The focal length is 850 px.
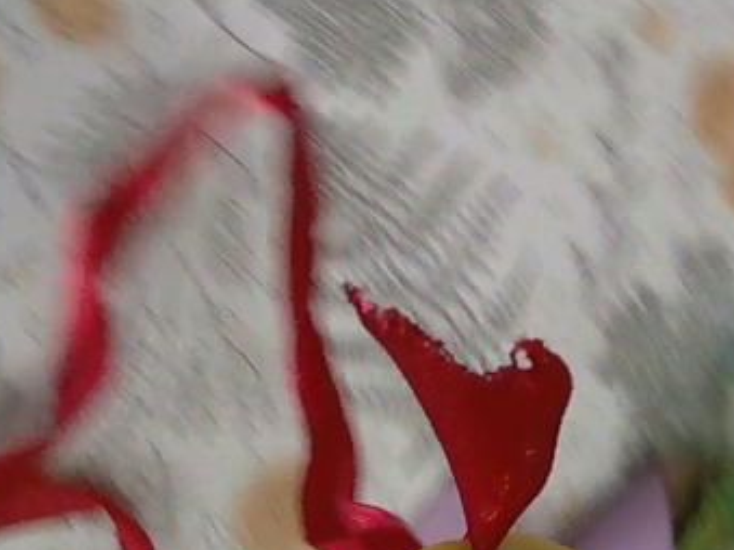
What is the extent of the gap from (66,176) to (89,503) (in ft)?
0.332

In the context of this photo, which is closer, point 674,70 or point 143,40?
point 143,40

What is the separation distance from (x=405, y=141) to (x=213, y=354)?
3.67 inches

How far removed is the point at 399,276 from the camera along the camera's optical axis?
296mm

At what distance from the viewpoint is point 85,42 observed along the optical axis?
9.24 inches

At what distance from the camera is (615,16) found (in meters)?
0.307

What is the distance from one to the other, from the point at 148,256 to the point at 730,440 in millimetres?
300

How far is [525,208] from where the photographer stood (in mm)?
312

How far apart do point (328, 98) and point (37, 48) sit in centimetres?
8.3

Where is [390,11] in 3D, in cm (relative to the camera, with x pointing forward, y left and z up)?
(26.9, -0.8, 8.4)

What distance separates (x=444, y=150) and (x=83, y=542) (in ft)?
0.562

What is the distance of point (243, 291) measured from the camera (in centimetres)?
27.3

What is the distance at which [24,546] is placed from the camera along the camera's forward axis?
265 mm

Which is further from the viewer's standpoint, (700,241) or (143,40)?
(700,241)

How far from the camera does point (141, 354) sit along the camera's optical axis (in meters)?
0.264

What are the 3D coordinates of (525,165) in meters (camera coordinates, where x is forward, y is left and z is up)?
(0.306, -0.058, 0.040)

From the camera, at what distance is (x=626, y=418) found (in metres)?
0.367

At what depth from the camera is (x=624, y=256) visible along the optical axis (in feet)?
1.117

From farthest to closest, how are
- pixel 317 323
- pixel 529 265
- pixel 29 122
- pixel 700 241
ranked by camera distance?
pixel 700 241 → pixel 529 265 → pixel 317 323 → pixel 29 122

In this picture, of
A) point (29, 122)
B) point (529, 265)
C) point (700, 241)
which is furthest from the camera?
point (700, 241)

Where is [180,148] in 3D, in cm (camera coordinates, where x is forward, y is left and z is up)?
(25.3, 5.3, 3.7)

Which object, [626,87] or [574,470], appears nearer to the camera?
[626,87]

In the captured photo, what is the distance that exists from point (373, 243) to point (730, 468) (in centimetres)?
24.3
